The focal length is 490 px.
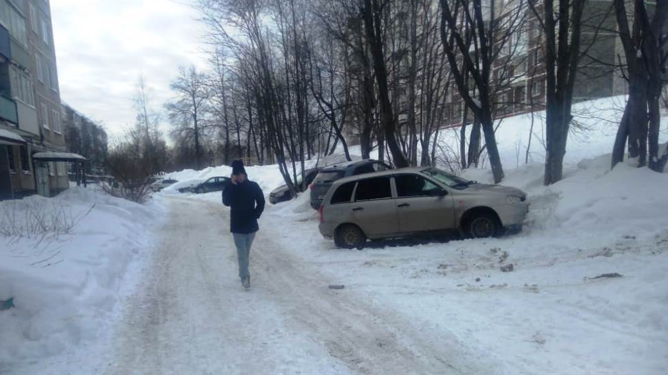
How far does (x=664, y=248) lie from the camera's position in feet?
23.6

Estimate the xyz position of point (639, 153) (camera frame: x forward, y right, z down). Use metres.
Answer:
(10.56, 6.62, -0.73)

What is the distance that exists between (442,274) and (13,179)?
24.2 meters

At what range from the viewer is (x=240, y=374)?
432 cm

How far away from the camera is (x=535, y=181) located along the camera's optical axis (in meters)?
12.6

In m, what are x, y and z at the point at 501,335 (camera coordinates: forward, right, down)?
(4.87, 1.67, 1.47)

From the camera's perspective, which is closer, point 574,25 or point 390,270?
point 390,270

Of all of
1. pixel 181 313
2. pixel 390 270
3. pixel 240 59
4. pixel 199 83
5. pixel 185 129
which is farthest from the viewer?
pixel 185 129

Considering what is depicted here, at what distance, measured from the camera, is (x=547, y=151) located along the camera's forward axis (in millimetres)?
12199

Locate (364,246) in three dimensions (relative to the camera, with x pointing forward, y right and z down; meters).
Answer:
(10.55, 0.65, 1.26)

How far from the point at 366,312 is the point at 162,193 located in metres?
38.7

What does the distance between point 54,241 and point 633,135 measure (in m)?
11.8

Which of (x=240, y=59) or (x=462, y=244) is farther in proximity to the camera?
(x=240, y=59)

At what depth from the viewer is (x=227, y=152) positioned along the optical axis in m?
58.9

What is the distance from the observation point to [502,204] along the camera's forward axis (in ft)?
31.0

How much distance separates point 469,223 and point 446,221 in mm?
445

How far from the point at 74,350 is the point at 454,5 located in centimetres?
1522

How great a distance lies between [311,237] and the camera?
1258 cm

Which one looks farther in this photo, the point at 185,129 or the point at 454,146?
the point at 185,129

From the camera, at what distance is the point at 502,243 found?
909 cm

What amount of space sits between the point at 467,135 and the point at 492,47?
1873cm

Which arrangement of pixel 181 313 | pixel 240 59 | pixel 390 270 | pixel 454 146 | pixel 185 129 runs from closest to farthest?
pixel 181 313 → pixel 390 270 → pixel 240 59 → pixel 454 146 → pixel 185 129

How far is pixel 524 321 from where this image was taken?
16.9 feet
